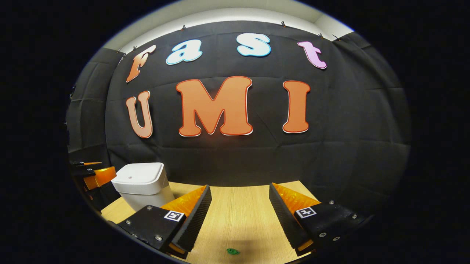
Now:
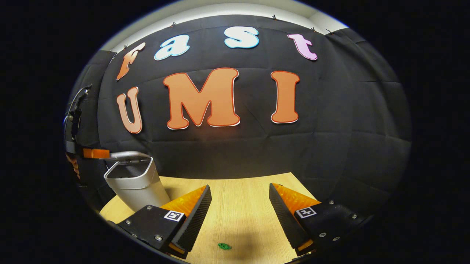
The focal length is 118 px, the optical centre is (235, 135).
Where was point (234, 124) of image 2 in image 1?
[246, 134]
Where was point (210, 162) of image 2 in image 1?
[221, 170]
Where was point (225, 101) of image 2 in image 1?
[239, 110]
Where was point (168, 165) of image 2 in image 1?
[177, 171]
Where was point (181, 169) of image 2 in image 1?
[190, 175]
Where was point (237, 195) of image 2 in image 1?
[246, 203]
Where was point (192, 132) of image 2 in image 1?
[204, 140]
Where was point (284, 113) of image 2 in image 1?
[295, 123]
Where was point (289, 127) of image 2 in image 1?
[300, 136]
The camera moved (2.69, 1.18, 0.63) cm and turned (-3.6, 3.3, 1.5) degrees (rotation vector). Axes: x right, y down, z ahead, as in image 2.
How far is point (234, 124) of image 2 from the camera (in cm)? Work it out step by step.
Match in image 1: (246, 134)
Lens distortion: small
Without the rotation = (246, 134) rotated by (3.6, -3.3, -1.5) degrees = (239, 126)
Shift in x = 239 - 234 = 5 px, too small to triangulate
Estimated depth ≈ 55.7 cm
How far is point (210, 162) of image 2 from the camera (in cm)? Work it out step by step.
Match in image 1: (221, 170)
Lens distortion: too large to triangulate
Estimated depth ≈ 62.6 cm
